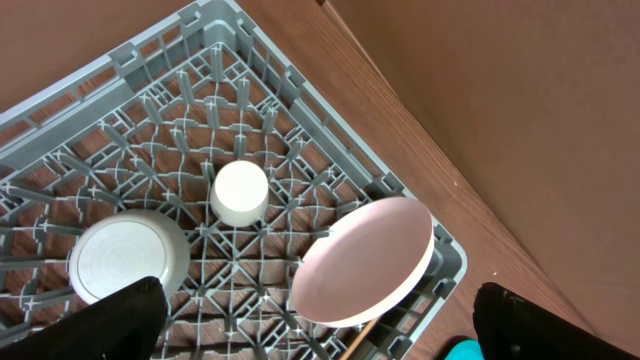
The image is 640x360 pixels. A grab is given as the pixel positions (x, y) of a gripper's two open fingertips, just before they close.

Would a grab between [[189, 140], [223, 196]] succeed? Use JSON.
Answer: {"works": false, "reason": "finger_hits_object"}

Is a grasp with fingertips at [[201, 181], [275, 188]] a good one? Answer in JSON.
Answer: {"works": true}

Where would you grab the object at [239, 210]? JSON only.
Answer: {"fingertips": [[203, 184], [274, 206]]}

